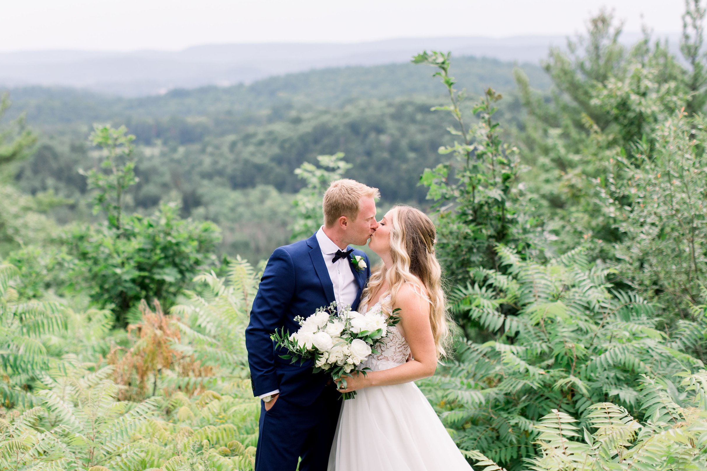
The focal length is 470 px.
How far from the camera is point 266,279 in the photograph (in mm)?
2850

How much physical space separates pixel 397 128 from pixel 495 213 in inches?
2043

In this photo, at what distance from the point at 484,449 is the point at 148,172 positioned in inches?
2282

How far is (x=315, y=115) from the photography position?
218 feet

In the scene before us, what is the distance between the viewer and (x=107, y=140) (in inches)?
321

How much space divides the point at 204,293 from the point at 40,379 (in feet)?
7.18

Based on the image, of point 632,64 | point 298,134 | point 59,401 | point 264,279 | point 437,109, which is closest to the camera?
point 264,279

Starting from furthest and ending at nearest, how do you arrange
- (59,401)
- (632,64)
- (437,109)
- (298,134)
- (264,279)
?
(298,134) → (632,64) → (437,109) → (59,401) → (264,279)

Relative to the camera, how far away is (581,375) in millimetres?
3828

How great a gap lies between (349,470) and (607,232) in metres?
5.33

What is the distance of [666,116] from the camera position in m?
6.01

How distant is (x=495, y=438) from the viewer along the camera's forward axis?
4.06m

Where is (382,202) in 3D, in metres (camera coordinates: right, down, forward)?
(2.81, -3.21, 45.44)

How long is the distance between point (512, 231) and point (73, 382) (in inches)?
176

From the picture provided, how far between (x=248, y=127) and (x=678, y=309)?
70.2 metres

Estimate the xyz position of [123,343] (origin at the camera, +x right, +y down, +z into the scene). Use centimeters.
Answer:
(-351, 164, 714)

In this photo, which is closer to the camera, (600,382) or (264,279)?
(264,279)

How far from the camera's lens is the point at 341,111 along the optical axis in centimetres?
6321

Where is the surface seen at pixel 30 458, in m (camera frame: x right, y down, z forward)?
(-2.19, 1.51, 3.17)

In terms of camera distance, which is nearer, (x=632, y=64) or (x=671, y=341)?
(x=671, y=341)

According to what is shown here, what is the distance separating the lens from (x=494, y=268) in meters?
5.16

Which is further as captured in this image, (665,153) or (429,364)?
(665,153)

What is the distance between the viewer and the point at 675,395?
10.7 feet
